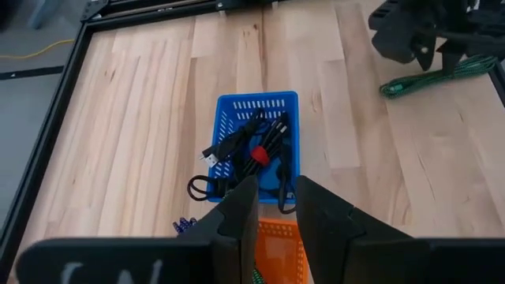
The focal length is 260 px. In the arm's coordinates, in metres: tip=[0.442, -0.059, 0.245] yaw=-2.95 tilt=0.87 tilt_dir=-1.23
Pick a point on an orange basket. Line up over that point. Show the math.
Orange basket: at (281, 259)
Spot straight below the gripper: (297, 252)
Error right in the image ≈ -0.021 m
Error up in the image ≈ -0.007 m
Image right, in the arm's axes = (cos(yaw), sin(yaw)) = (cos(-2.95), sin(-2.95)) = (-0.982, -0.190)
Image up, in the arm's axes = (-sin(yaw), cos(yaw)) = (0.190, -0.982)
Move = error right × image right + error up × image up = -0.021 × (-0.982, -0.190) + (-0.007) × (0.190, -0.982) = (0.019, 0.011) m
Goal = tip + move = (0.442, -0.059) + (0.019, 0.011) = (0.461, -0.048) m
Length of the move = √(0.019² + 0.011²) = 0.022 m
Already lined up (within 0.02 m)? 0.022 ≥ 0.02, so no
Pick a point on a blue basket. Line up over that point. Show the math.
Blue basket: at (235, 107)
Spot straight below the gripper: (297, 252)
Error right in the image ≈ -0.074 m
Error up in the image ≈ 0.198 m
Image right, in the arm's axes = (cos(yaw), sin(yaw)) = (cos(-2.95), sin(-2.95)) = (-0.982, -0.190)
Image up, in the arm's axes = (-sin(yaw), cos(yaw)) = (0.190, -0.982)
Move = error right × image right + error up × image up = -0.074 × (-0.982, -0.190) + 0.198 × (0.190, -0.982) = (0.110, -0.180) m
Goal = tip + move = (0.442, -0.059) + (0.110, -0.180) = (0.552, -0.239) m
Length of the move = √(0.110² + (-0.180)²) = 0.211 m
Already lined up (within 0.02 m)? 0.211 ≥ 0.02, so no
